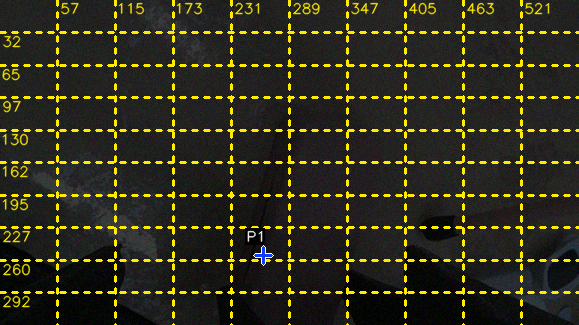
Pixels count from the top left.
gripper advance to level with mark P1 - 0.083 m
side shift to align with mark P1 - left by 0.008 m
